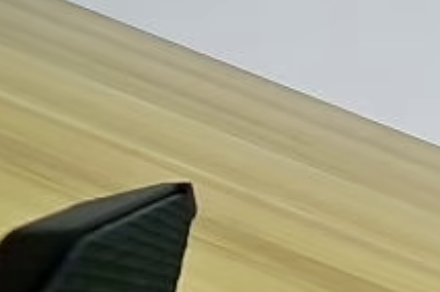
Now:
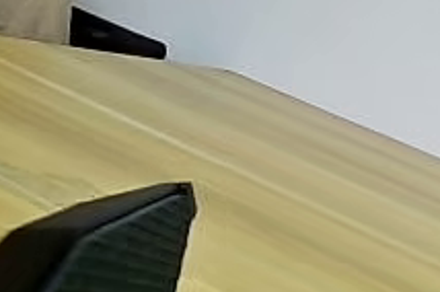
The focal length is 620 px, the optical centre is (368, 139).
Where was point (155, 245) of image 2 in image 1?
on the gripper
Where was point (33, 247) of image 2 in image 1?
on the gripper
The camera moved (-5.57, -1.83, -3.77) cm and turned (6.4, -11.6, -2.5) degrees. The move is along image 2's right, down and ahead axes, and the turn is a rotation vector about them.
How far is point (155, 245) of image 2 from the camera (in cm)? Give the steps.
Match in image 1: it moves with the camera, so can't triangulate
Estimated depth ≈ 8.9 cm
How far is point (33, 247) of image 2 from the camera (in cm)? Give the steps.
Match in image 1: it moves with the camera, so can't triangulate
Estimated depth ≈ 6.9 cm
